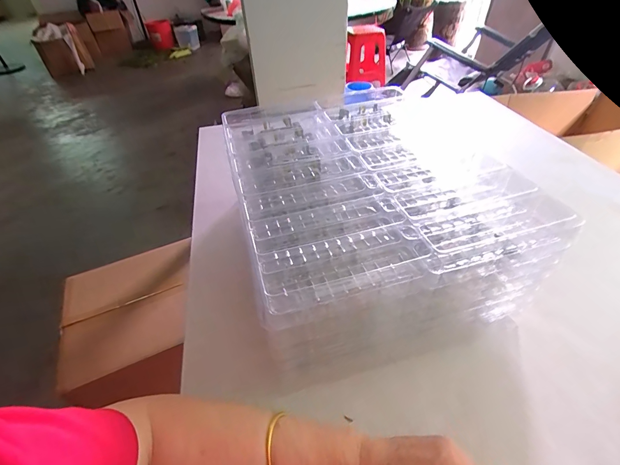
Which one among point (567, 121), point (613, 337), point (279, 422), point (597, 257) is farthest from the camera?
point (567, 121)

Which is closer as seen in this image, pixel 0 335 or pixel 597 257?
pixel 597 257

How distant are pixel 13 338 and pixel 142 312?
4.437ft

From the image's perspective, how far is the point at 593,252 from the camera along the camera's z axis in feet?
1.676

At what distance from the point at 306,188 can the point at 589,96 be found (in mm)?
2481

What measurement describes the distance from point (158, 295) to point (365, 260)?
2.269ft

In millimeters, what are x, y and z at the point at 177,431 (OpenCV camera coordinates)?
(-122, 182, 298)

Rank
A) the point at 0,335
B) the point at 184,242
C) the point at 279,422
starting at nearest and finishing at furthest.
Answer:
the point at 279,422 → the point at 184,242 → the point at 0,335

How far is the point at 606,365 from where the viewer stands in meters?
0.398

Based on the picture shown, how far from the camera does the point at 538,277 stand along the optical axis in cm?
39.0

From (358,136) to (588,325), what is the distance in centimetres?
42.5

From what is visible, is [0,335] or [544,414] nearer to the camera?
[544,414]

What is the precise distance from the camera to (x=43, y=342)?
1.691 meters

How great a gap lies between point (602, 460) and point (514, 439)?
83 mm

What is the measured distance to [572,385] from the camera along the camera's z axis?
394 millimetres

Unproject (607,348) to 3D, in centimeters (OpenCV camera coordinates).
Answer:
(37.4, 14.6, 40.8)

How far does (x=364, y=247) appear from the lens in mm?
362

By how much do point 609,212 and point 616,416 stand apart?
0.429 meters

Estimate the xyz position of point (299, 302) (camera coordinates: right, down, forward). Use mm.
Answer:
(-10, 67, 306)

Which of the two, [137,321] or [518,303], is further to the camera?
[137,321]

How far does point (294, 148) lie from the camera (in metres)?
0.508

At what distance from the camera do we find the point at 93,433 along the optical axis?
263 mm

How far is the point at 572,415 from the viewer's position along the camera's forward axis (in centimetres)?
37.3
